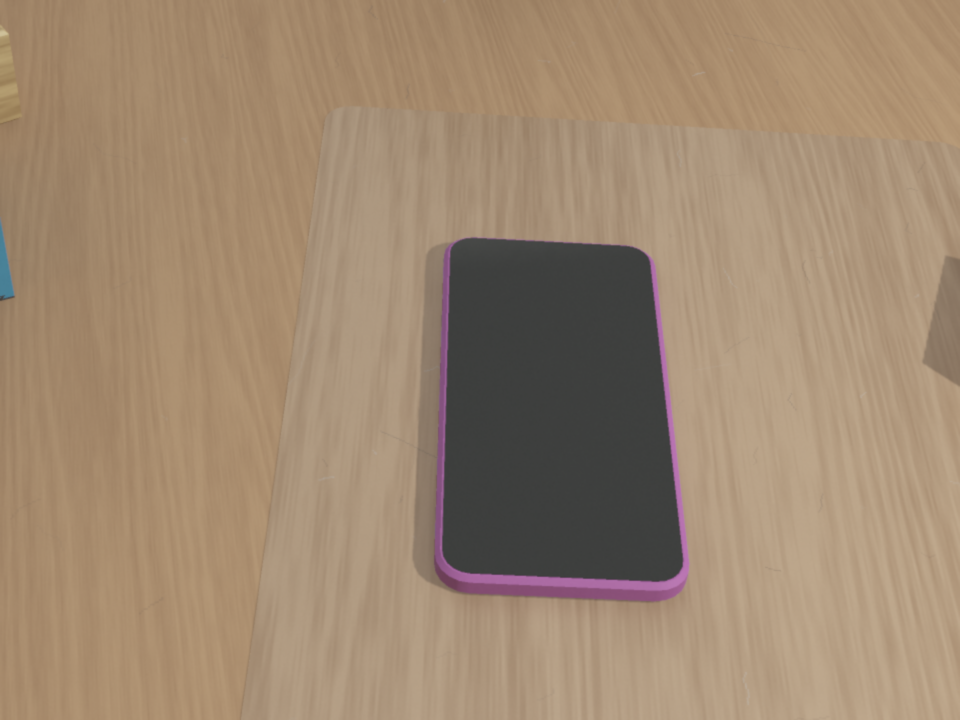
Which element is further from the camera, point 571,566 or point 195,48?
point 195,48

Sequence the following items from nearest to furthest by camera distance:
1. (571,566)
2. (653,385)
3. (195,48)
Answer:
(571,566)
(653,385)
(195,48)

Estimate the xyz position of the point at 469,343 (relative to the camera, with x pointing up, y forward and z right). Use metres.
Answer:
(0.005, 0.530, -0.003)

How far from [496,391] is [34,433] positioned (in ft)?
0.48

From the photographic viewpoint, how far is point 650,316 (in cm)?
54.5

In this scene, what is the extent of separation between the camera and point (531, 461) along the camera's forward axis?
0.49 metres

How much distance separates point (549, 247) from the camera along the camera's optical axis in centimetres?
56.8

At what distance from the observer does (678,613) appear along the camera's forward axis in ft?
1.53

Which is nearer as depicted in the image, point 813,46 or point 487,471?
point 487,471

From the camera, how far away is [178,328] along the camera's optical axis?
0.54 m

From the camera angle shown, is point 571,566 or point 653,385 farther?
point 653,385

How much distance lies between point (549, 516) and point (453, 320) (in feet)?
0.29

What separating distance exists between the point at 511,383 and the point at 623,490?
0.06 m

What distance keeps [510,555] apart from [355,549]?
4.6 cm

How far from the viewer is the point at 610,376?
20.60 inches

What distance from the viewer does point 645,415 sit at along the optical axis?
1.678 feet

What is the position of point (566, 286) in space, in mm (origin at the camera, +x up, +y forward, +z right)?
(25, 554, 30)

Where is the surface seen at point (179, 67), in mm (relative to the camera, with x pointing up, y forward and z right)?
(118, 648, -121)

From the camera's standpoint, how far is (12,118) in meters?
0.61

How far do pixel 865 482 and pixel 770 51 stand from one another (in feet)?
0.80

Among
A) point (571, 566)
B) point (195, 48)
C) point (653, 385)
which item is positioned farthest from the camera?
point (195, 48)

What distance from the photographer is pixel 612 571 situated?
0.47 meters

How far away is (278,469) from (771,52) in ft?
1.02
